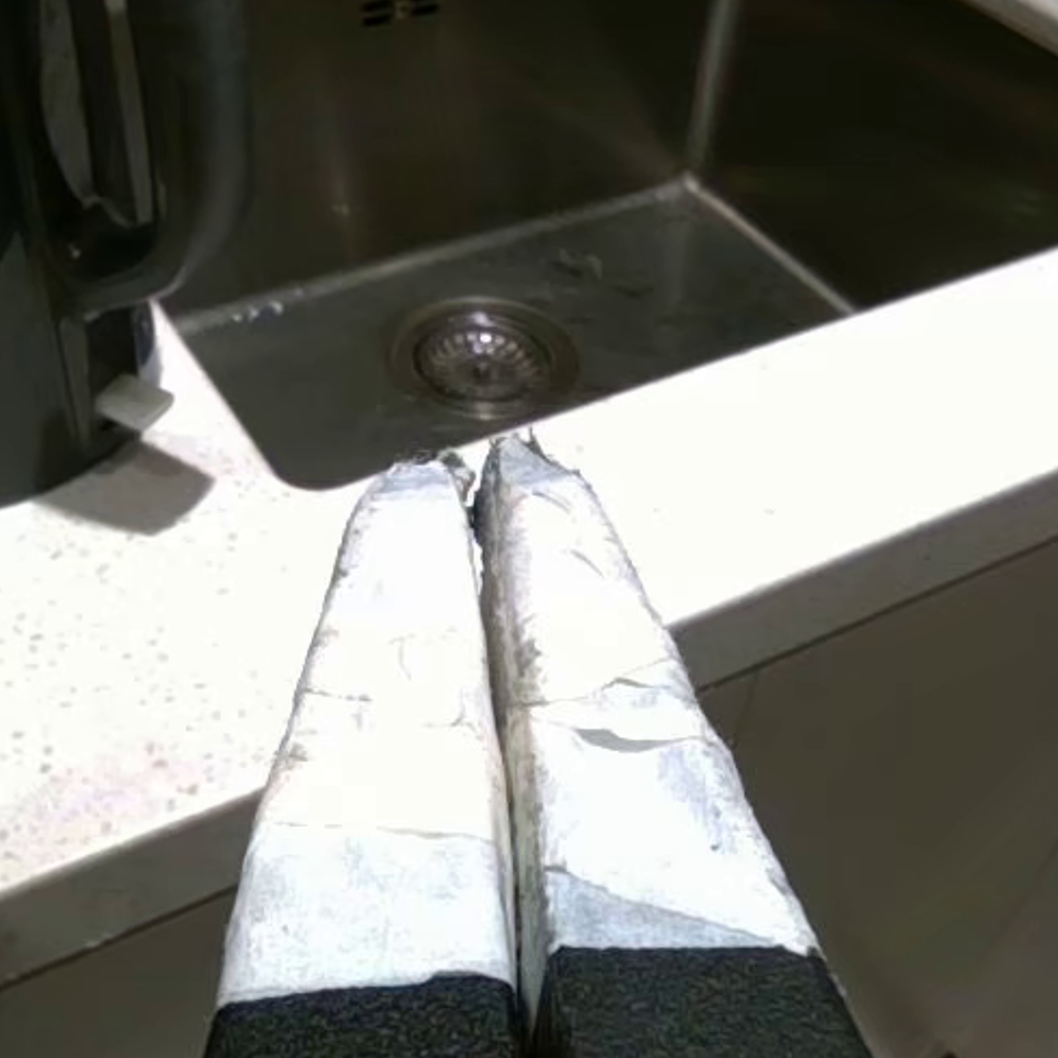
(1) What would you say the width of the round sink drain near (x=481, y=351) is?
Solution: 11.4 cm
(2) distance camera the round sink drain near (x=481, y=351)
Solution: 88.1 cm
